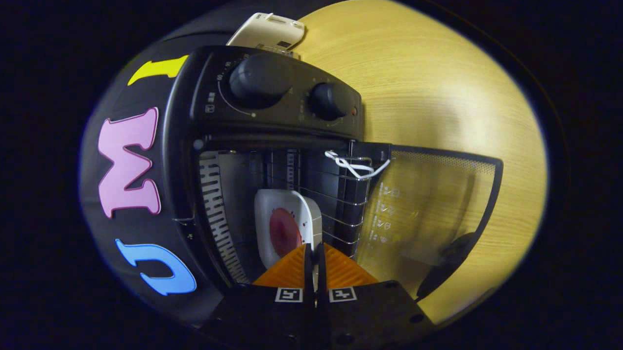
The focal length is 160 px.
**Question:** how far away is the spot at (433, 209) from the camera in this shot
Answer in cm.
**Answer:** 11.9 cm.

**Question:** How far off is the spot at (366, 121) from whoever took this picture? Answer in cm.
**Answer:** 16.4 cm.

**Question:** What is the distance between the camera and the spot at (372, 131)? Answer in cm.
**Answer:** 16.1 cm.

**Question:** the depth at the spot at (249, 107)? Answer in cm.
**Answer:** 6.9 cm.

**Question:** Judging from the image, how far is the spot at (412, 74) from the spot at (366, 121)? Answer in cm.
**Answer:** 9.9 cm.

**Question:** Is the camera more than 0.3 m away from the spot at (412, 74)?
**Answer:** Nope.

